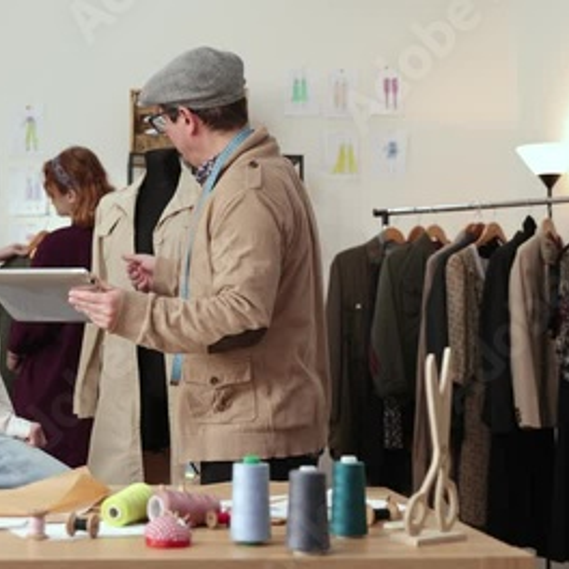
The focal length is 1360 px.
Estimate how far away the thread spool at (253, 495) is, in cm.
213.5
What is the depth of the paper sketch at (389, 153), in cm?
601.2
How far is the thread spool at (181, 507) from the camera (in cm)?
226.8
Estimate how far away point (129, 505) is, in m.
2.309
